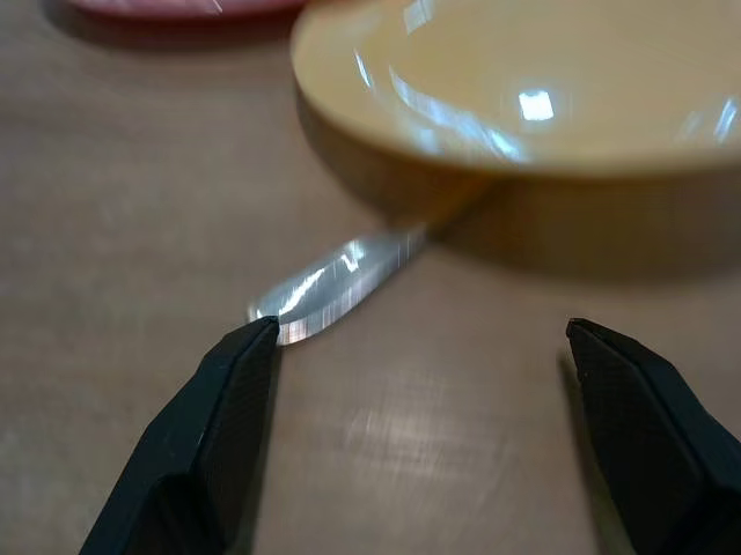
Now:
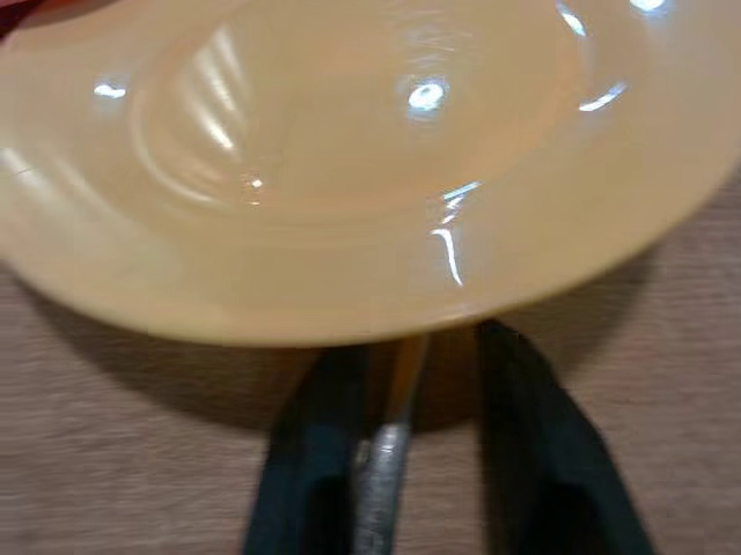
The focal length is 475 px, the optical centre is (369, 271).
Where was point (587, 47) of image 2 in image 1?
out of view
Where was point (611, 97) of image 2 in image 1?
out of view
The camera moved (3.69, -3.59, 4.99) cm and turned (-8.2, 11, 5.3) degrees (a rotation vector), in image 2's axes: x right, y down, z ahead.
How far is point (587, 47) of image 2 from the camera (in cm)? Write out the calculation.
In image 1: out of view, so can't triangulate
Depth ≈ 12.0 cm
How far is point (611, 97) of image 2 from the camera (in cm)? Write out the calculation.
In image 1: out of view, so can't triangulate
Depth ≈ 10.9 cm
